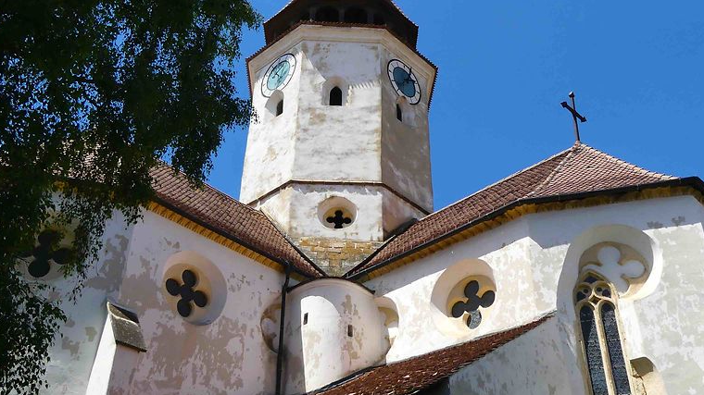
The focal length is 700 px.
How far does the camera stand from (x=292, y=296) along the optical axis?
14012mm

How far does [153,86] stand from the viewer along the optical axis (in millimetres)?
6821

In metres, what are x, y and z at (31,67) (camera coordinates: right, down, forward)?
(-2.76, -1.12, 5.89)

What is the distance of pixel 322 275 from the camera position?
15332 millimetres

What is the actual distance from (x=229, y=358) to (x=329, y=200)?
19.1ft

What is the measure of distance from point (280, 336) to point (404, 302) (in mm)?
2496

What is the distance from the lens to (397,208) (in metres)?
17.7

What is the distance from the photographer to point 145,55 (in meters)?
7.15

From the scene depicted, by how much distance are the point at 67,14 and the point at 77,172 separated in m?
1.96

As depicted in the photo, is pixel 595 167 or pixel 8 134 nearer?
pixel 8 134

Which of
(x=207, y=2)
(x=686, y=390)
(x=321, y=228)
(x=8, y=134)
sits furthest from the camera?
(x=321, y=228)

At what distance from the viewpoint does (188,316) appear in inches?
489

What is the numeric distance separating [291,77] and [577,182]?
942cm

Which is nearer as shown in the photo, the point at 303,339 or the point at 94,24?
the point at 94,24

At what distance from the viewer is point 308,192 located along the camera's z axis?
17.3 metres

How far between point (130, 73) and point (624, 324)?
27.2 feet

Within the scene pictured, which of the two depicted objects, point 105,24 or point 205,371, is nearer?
point 105,24

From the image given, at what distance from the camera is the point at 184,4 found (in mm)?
7160

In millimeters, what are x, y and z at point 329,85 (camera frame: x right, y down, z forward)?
(-627, -3074, 19190)

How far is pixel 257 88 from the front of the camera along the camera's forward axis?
67.9ft

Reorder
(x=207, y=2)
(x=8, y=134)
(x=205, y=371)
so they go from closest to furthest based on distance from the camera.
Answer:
(x=8, y=134), (x=207, y=2), (x=205, y=371)

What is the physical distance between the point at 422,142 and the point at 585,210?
829cm

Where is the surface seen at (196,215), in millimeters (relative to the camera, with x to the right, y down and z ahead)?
(-2966, 336, 13296)
